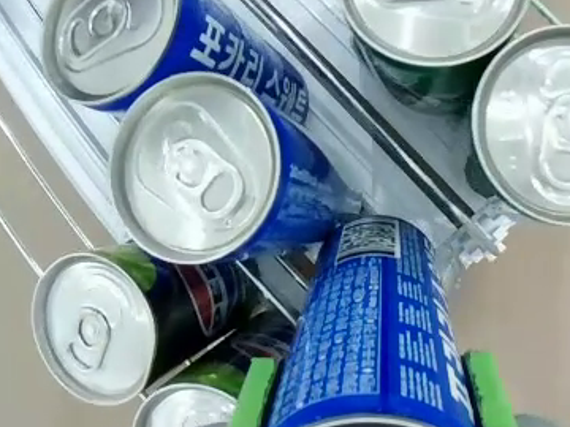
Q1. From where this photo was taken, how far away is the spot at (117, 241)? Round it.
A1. 0.32 metres

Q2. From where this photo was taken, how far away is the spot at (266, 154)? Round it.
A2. 0.15 metres

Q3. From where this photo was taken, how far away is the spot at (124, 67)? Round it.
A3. 0.16 metres

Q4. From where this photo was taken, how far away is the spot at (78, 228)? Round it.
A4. 0.33 metres

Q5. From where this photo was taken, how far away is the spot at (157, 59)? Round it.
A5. 0.15 metres

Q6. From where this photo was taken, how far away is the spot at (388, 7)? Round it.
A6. 0.14 metres

